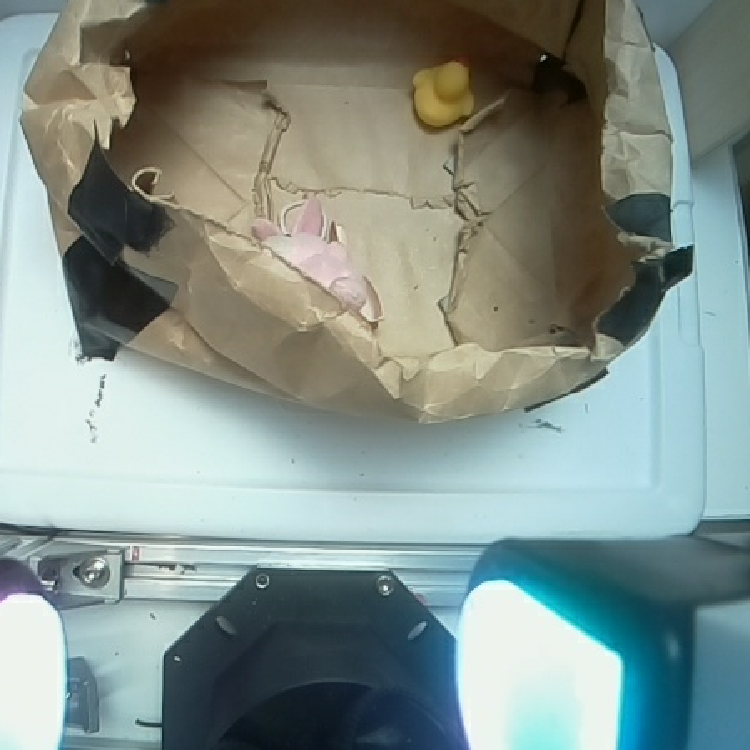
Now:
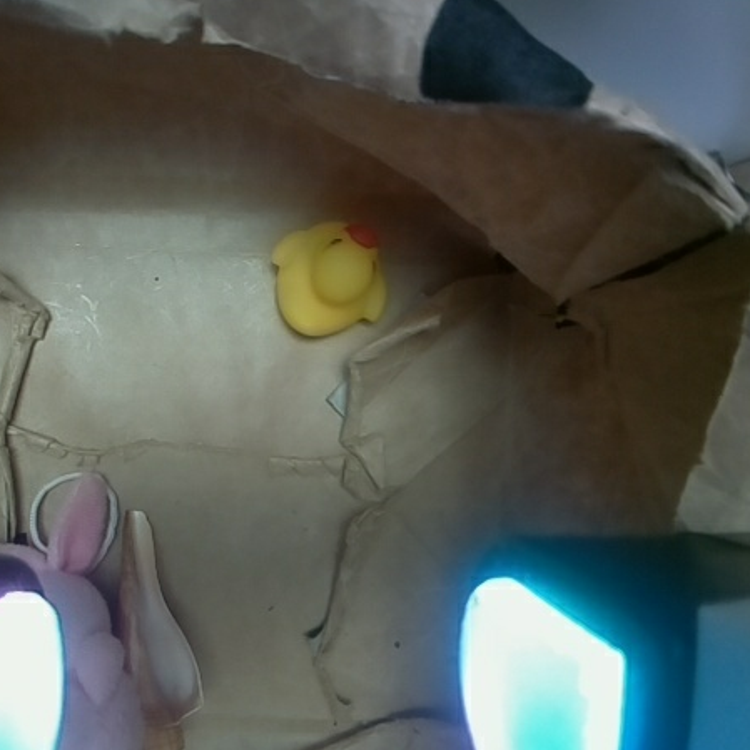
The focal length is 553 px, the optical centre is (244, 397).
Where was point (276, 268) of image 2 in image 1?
[413, 89]
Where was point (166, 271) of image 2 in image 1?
[352, 96]
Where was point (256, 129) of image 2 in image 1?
[402, 19]
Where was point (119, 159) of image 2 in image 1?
[331, 36]
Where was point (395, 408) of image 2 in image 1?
[483, 168]
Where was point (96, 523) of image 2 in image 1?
[316, 224]
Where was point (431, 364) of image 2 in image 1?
[502, 145]
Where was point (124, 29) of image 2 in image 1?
out of view
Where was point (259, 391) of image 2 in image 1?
[405, 159]
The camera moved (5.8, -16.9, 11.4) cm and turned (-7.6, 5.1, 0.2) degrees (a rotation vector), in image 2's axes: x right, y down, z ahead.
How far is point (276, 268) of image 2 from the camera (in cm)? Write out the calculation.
Match in image 1: (413, 89)
Lens distortion: too large to triangulate
Estimated depth ≈ 16.9 cm
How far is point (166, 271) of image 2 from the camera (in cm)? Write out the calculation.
Match in image 1: (352, 96)
Lens distortion: too large to triangulate
Estimated depth ≈ 16.7 cm
